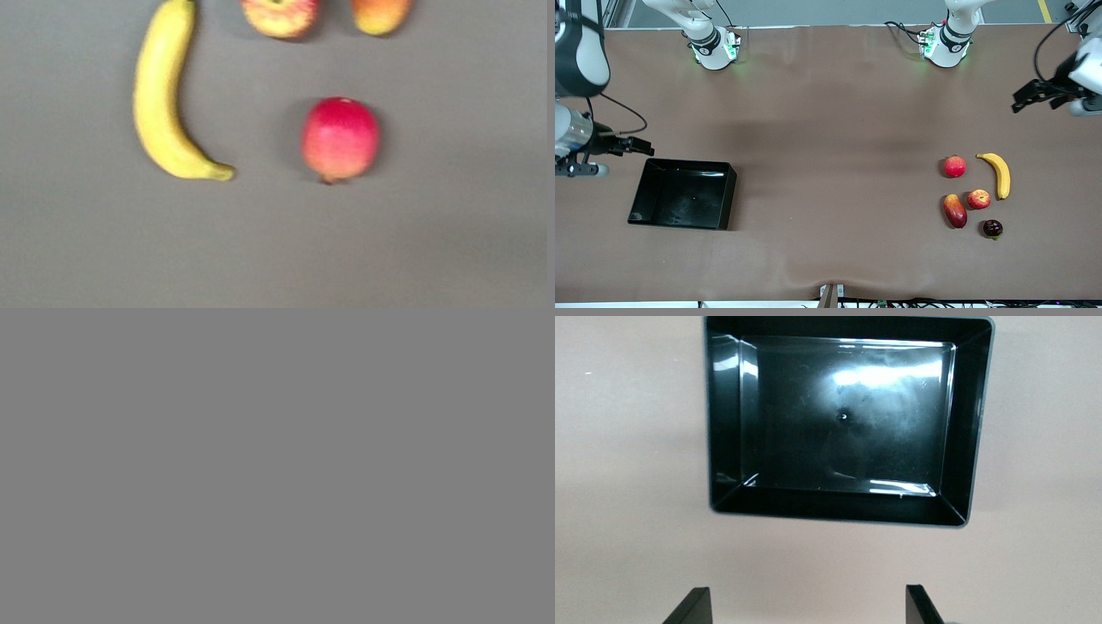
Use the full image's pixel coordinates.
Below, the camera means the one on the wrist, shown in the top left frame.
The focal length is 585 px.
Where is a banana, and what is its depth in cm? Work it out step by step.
Position in the image: (163, 93)
Edge pixels: (154, 14), (190, 177)
Apparent size = sqrt((190 - 154)^2 + (177 - 14)^2) = 167 px
Actual size ≈ 16.6 cm
Distance from the camera = focal length * actual size / apparent size = 585 * 16.6 / 167 = 58.1 cm
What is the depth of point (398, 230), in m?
0.630
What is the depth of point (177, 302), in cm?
64.3
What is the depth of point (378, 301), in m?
0.642
